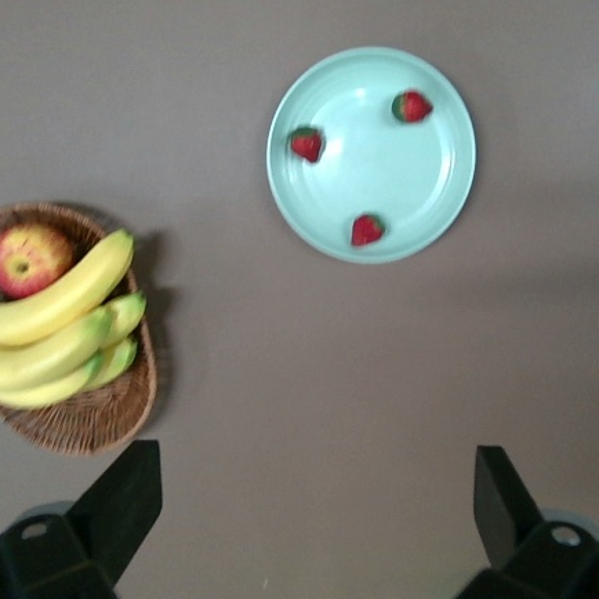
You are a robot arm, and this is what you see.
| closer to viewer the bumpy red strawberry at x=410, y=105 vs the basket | the bumpy red strawberry |
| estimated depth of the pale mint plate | 52.6 cm |
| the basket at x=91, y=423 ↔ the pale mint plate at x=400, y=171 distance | 44.0 cm |
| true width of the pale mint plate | 19.7 cm |
